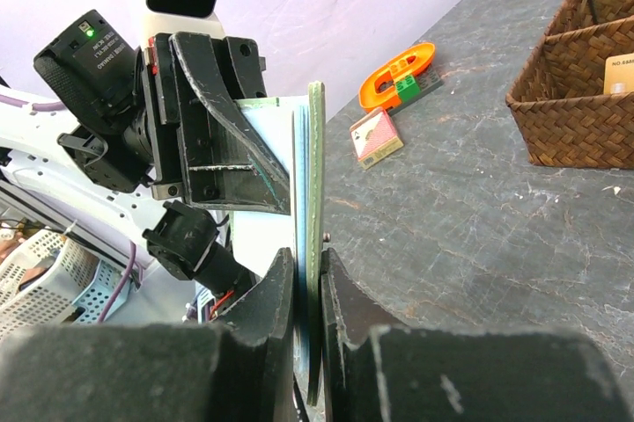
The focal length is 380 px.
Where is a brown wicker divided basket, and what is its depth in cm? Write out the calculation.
Location: (586, 127)
Edges: (597, 25), (597, 167)
Size in pixels = 167 - 25 = 142 px
Physical size ≈ 12.3 cm
Distance = focal length * physical size / size in pixels = 380 * 12.3 / 142 = 32.9 cm
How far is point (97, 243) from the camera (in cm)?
78.6
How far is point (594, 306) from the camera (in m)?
0.264
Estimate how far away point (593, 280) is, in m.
0.275
